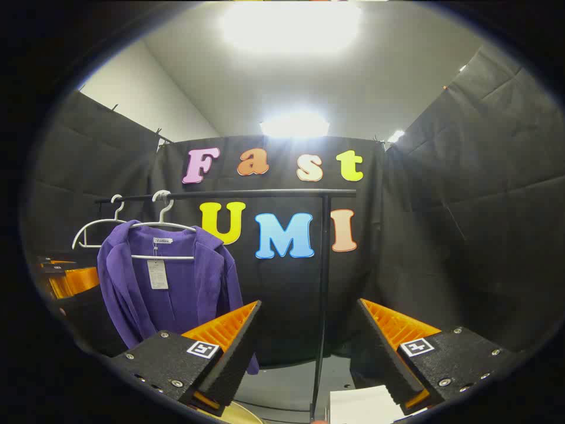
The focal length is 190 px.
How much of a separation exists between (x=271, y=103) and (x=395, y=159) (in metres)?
2.467

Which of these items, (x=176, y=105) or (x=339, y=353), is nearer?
(x=339, y=353)

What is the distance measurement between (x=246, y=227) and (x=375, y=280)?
0.850 metres

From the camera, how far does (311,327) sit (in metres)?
0.951

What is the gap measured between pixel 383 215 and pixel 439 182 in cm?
48.5

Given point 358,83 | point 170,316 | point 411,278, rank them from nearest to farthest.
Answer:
point 170,316 < point 411,278 < point 358,83

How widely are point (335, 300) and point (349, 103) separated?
10.105 ft

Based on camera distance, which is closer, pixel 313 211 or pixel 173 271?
pixel 173 271

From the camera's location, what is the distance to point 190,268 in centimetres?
39.7

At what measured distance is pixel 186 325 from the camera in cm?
36.1

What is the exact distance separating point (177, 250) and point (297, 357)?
44.74 inches

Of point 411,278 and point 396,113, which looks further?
point 396,113

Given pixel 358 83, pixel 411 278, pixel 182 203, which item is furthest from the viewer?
pixel 358 83

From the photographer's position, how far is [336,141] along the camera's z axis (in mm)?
1330

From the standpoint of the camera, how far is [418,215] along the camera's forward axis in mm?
678

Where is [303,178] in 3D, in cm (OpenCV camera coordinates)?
(13.6, -25.7, 124.3)

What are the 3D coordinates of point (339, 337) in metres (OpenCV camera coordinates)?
(0.338, 0.936, 0.943)

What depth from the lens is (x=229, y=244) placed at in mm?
1166

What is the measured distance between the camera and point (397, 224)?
0.835 m

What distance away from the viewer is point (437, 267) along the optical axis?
0.491 metres

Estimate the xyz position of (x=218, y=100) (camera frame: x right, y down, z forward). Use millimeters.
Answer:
(-1087, -1969, 2405)

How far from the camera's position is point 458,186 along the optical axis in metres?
0.419

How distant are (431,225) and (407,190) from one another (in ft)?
0.942
